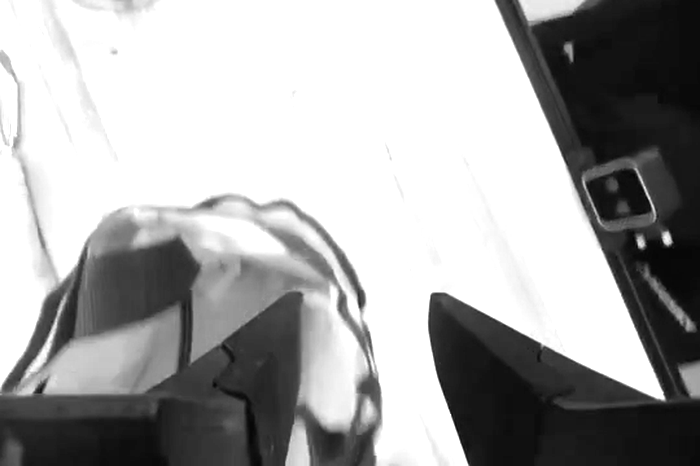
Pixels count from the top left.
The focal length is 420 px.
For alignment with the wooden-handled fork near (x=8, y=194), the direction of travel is left.
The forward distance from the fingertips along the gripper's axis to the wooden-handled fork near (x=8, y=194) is 5.6 in.
